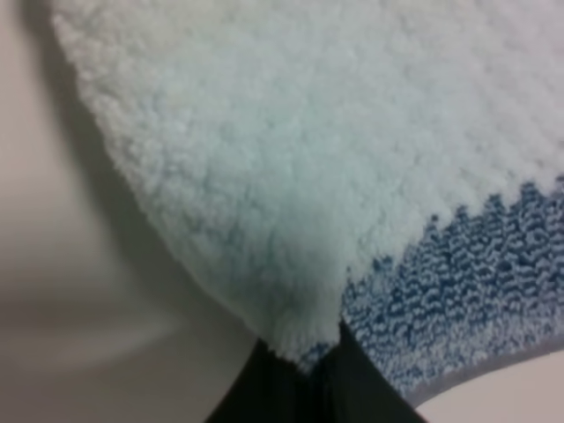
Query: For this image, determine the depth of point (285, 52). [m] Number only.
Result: 0.096
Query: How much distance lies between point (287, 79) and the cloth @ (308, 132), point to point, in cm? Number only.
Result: 1.1
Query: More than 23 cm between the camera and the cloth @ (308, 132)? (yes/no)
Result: no
